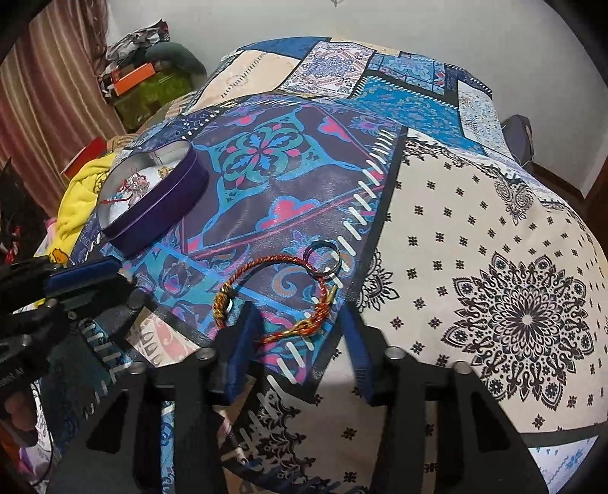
the spot at [361, 347] distance to camera = 8.6 centimetres
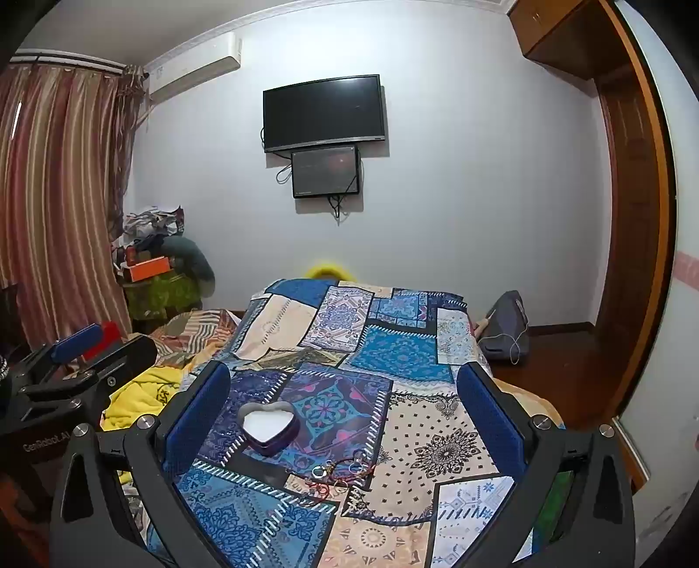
the spot at [479, 259] distance to camera = 153.3 centimetres
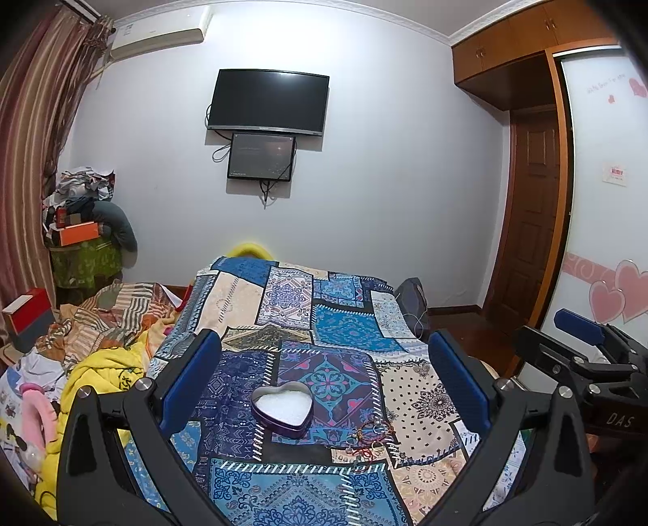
the spot at [437, 204] distance to camera = 176.7 centimetres
